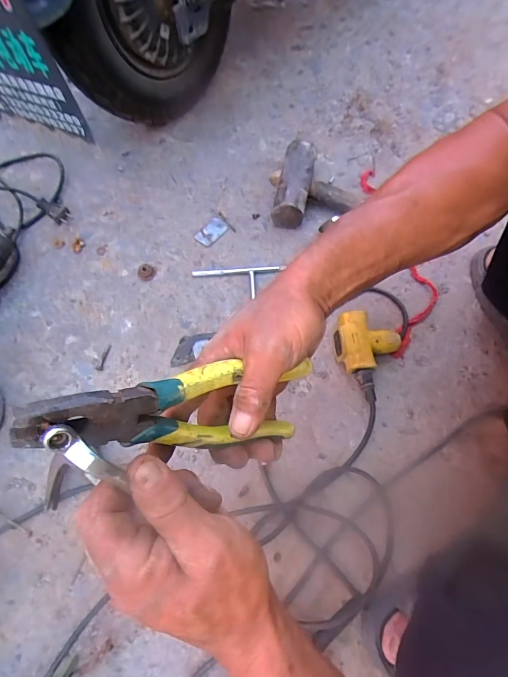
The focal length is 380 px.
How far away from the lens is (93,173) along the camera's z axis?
0.67 m

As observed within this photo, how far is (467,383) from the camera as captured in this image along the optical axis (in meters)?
0.55

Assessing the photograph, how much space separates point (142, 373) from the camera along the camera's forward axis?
54.5cm

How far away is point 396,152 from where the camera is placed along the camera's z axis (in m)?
0.71

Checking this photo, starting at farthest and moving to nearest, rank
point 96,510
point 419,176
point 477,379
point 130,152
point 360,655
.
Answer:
point 130,152 → point 477,379 → point 360,655 → point 419,176 → point 96,510

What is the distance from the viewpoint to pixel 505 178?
30.4cm

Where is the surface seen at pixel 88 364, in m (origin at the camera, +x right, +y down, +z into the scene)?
(-0.235, 0.036, 0.545)

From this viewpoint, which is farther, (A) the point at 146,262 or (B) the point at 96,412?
(A) the point at 146,262

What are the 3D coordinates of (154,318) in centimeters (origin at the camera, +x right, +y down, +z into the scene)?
(-14.9, -3.0, 57.5)

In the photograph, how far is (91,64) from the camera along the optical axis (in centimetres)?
52.5

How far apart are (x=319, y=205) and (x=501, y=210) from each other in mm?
341

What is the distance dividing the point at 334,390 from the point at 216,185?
1.330 ft

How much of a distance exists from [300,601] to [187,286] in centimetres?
44.4

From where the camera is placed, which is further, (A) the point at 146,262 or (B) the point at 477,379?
(A) the point at 146,262

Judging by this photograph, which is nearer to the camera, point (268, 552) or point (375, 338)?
point (268, 552)

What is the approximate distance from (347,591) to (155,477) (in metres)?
0.37

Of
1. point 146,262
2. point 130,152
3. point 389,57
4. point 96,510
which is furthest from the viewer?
point 389,57

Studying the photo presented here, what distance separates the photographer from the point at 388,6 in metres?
0.91

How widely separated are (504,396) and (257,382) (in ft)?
1.51

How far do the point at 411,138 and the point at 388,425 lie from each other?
21.52 inches

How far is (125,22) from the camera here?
1.769 ft

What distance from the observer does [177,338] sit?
0.56 m

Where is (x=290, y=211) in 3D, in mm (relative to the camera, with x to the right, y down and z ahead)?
(56, -198, 596)
